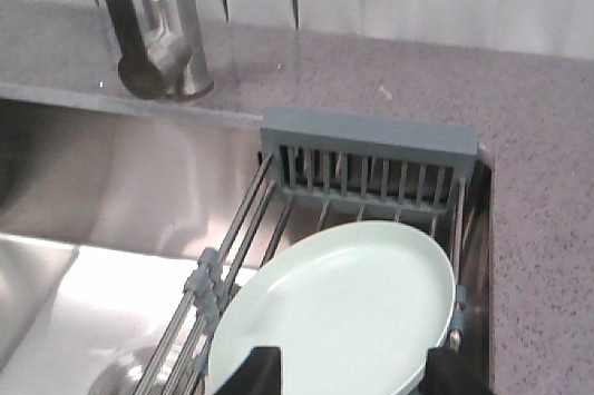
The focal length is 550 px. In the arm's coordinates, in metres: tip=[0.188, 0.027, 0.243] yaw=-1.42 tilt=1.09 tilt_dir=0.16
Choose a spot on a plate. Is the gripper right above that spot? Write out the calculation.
Plate: pixel (340, 317)
Where the gripper would land: below the picture
Error right in the picture ≈ -0.010 m
Error up in the picture ≈ 0.155 m
Picture right, in the arm's axes = (cos(yaw), sin(yaw)) = (cos(-1.42), sin(-1.42)) = (0.150, -0.989)
Picture up, in the arm's axes = (-sin(yaw), cos(yaw)) = (0.989, 0.150)
Move = error right × picture right + error up × picture up = -0.010 × (0.150, -0.989) + 0.155 × (0.989, 0.150) = (0.152, 0.033) m
New position = tip + move = (0.188, 0.027) + (0.152, 0.033) = (0.340, 0.060) m
Distance to move = √(0.152² + 0.033²) = 0.156 m
Lined up (within 0.02 m)? 0.156 ≥ 0.02, so no
